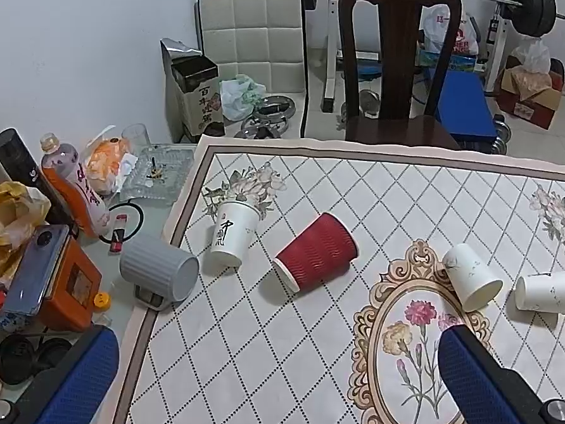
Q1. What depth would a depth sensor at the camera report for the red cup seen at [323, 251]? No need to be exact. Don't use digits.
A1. Five hundred fifty millimetres.

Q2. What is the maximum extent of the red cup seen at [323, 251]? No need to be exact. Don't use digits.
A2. One hundred eighteen millimetres.

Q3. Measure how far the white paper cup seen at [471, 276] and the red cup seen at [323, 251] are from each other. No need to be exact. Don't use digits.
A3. Two hundred twenty-one millimetres.

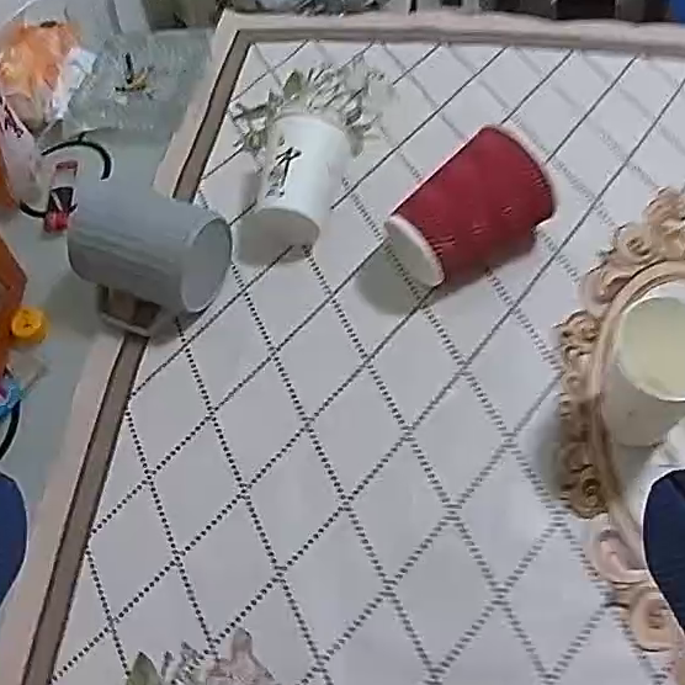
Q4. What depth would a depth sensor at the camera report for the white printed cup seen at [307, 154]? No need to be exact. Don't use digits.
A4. Five hundred seventy-seven millimetres.

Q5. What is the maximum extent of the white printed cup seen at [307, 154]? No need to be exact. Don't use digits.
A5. One hundred five millimetres.

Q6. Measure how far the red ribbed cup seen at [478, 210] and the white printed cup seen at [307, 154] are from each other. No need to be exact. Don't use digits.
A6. One hundred forty millimetres.

